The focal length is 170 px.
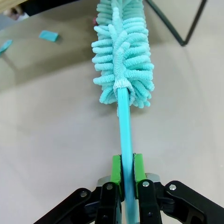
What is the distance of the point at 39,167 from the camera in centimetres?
21.4

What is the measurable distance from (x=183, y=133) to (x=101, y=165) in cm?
12.2

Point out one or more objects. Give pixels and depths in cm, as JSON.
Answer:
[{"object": "fluffy teal duster", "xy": [123, 60], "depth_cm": 15.4}]

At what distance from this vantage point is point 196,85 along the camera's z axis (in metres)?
0.25

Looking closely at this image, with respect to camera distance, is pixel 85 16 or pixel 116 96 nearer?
pixel 116 96

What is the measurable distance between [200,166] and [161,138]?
0.07 meters

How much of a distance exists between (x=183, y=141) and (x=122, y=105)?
0.13 metres

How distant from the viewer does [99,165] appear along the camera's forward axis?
8.46 inches

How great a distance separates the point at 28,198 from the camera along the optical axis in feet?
0.65

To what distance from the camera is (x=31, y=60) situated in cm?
27.6

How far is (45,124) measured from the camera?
23.5 centimetres

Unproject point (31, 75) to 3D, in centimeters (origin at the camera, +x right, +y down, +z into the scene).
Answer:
(-13.9, -6.3, 26.4)

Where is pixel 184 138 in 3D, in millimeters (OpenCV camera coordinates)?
(103, 37, 225)

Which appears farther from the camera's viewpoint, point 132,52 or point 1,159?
point 1,159

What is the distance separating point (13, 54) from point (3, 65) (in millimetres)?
29

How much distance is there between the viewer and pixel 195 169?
209 mm

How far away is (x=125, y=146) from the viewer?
13.7 centimetres

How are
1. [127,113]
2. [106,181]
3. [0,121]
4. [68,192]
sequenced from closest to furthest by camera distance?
[106,181] → [127,113] → [68,192] → [0,121]
